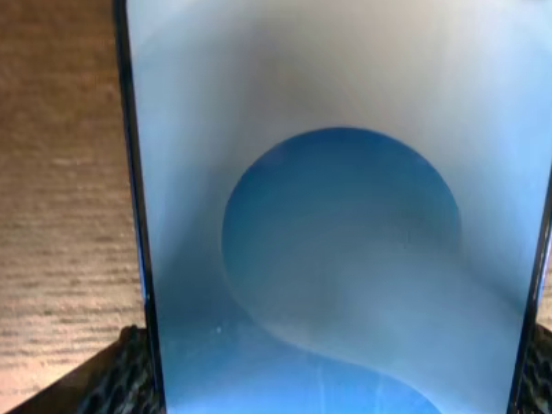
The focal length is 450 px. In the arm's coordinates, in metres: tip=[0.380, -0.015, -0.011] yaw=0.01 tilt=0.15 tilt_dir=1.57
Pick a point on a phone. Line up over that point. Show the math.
Phone: at (350, 77)
Where the gripper would land: (337, 351)
Offset right in the image: about 0.002 m
Offset up in the image: about 0.057 m
Image right, in the arm's axes = (cos(yaw), sin(yaw)) = (cos(0.01), sin(0.01)) = (1.000, 0.010)
Image up, in the arm's axes = (-sin(yaw), cos(yaw)) = (-0.010, 1.000)
Move = offset right * image right + offset up * image up = 0.002 * (1.000, 0.010) + 0.057 * (-0.010, 1.000) = (0.001, 0.057) m
New position = tip + move = (0.380, -0.015) + (0.001, 0.057) = (0.381, 0.042) m
Length of the move = sqrt(0.001^2 + 0.057^2) = 0.057 m
Lined up before moving (within 0.02 m)? 0.057 >= 0.02, so no
